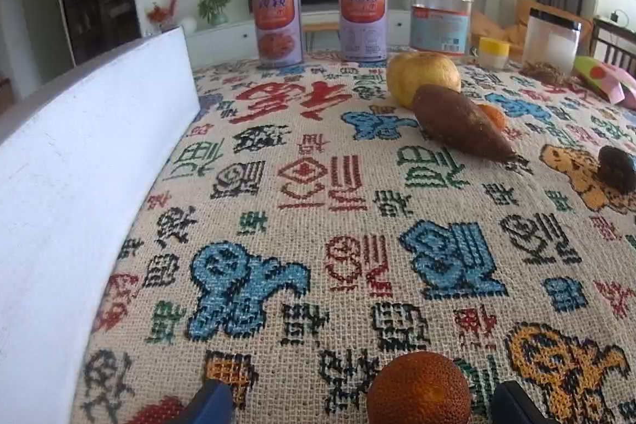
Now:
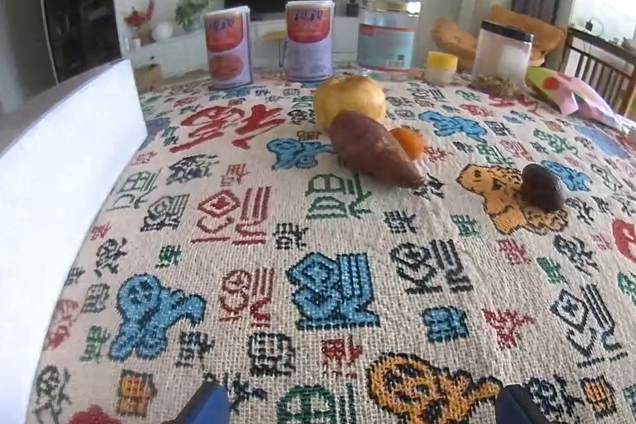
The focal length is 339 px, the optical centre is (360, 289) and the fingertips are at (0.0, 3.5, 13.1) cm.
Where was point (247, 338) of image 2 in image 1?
[369, 309]
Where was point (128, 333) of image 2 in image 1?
[210, 308]
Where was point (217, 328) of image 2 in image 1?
[329, 298]
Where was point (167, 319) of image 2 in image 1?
[262, 291]
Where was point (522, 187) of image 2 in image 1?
[599, 169]
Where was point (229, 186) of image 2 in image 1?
[309, 154]
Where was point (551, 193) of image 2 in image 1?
[630, 175]
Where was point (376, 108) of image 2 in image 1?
[454, 84]
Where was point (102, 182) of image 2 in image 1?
[155, 153]
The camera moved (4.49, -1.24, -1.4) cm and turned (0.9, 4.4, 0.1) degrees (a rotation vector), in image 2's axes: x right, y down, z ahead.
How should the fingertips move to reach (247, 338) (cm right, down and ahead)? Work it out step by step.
Same point in image 1: (369, 309)
Lens distortion: small
Without the rotation = (369, 309) rotated by (-0.9, -4.4, -0.1) degrees = (343, 314)
Disparity in x = 343 - 247 = 96 px
Pixels from centre = 343 - 360 = -17 px
Depth = (focal length * move right - pixels from centre * move ahead) / disparity = (339 * 4.49 - (-17) * (-1.4)) / 96 = (1522.11 - 23.8) / 96 = 1498.31 / 96 = 15.6 cm
Right of the camera: about -5.4 cm
Down from the camera: about 2.4 cm
Offset = (right, down, depth) - fingertips = (-5.4, 2.4, 15.6) - (0.0, 3.5, 13.1) = (-5.4, -1.1, 2.5) cm
Would closing now pinch that exact spot? no
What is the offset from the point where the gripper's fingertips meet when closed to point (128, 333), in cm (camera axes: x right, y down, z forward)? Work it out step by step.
Same point in image 1: (210, 308)
Lens distortion: too large to triangulate
Depth by eye: about 14.4 cm
Right of the camera: about -11.9 cm
Down from the camera: about 2.3 cm
Offset = (right, down, depth) - fingertips = (-11.9, 2.3, 14.4) - (0.0, 3.5, 13.1) = (-11.9, -1.2, 1.3) cm
Would closing now pinch that exact spot? no
